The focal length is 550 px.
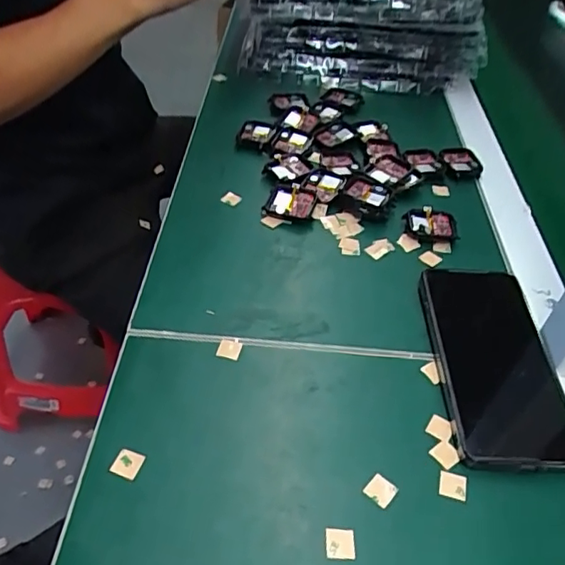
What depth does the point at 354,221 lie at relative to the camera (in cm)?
49.4

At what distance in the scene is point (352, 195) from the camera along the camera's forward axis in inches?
19.72

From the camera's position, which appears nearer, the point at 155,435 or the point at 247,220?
the point at 155,435

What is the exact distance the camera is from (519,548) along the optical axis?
0.308 metres

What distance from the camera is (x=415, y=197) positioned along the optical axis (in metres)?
0.517

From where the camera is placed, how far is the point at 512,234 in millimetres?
546

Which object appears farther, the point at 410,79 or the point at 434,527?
the point at 410,79

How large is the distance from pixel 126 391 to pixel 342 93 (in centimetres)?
44.8

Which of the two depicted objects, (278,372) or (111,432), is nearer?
(111,432)

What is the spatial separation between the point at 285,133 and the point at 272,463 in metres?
0.365

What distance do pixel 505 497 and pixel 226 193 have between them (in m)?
0.335

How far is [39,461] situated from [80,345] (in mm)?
301

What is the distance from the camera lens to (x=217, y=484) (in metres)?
0.317

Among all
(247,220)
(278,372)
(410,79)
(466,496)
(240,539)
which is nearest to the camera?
(240,539)

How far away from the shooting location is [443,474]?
1.086 feet

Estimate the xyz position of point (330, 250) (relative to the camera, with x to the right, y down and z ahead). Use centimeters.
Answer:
(4.2, -2.7, 47.6)

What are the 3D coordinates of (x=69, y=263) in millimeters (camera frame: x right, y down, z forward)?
(-268, -24, 695)

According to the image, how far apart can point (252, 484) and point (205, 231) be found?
0.789ft

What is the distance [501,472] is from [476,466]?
0.70 inches

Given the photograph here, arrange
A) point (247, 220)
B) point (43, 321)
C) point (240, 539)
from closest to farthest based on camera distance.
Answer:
point (240, 539)
point (247, 220)
point (43, 321)

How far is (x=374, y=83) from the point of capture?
671mm

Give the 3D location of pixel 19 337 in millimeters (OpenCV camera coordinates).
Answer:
(-579, 120, 1216)

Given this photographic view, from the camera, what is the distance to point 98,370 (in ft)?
4.266
